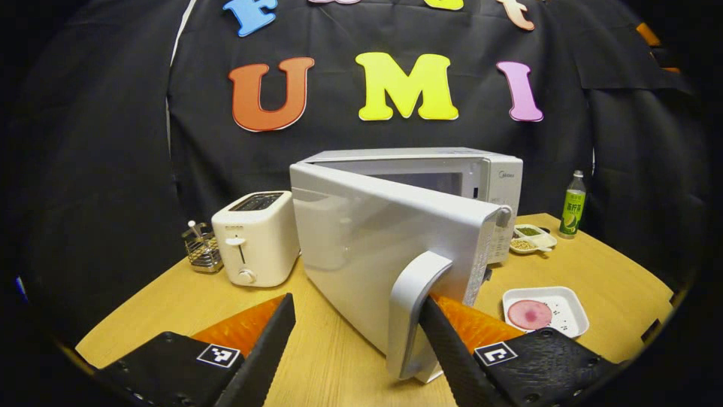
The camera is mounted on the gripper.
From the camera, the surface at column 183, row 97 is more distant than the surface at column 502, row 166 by 26 centimetres.
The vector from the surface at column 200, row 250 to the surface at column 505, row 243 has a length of 62 centimetres.
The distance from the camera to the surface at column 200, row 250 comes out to 42 centimetres.
